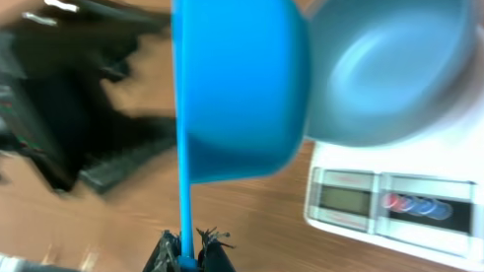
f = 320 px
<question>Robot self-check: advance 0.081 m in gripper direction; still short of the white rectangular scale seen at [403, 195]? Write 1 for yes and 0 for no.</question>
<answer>1</answer>
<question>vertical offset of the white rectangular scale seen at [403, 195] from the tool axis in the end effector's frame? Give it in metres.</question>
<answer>down by 0.085 m</answer>
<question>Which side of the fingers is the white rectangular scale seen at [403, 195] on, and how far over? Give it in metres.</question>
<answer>right by 0.171 m</answer>
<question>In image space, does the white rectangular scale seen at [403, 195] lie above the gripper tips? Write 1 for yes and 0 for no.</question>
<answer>1</answer>
